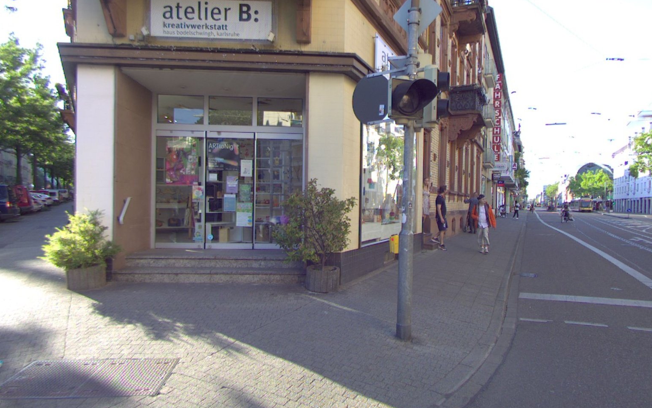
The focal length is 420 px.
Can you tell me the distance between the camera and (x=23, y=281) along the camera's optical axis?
660 cm

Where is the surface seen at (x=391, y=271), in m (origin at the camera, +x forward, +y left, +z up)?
(8.01, -1.27, -1.23)

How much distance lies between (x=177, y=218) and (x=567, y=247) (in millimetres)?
12894

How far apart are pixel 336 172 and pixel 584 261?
8314 millimetres

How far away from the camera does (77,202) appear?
637 cm

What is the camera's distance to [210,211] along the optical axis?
813 cm

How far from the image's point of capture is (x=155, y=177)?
7.80 m

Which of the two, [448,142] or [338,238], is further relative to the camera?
[448,142]

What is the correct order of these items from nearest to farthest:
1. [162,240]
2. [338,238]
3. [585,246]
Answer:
[338,238] → [162,240] → [585,246]

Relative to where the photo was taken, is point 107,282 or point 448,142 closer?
point 107,282

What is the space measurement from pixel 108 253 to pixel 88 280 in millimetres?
438

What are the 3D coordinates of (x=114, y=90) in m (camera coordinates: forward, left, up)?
(6.44, 3.19, 1.65)

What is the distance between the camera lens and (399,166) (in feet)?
36.3

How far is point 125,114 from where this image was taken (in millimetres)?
6710

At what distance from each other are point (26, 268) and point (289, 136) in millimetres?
5295

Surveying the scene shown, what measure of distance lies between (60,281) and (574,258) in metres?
12.3

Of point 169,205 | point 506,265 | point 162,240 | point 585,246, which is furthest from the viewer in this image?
point 585,246

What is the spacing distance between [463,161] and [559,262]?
30.0ft

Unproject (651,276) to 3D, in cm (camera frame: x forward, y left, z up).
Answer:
(883, -692, -148)

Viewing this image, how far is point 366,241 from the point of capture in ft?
25.9

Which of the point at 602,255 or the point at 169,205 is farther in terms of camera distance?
the point at 602,255

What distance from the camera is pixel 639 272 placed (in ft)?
30.3

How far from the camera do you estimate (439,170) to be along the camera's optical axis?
14.4m
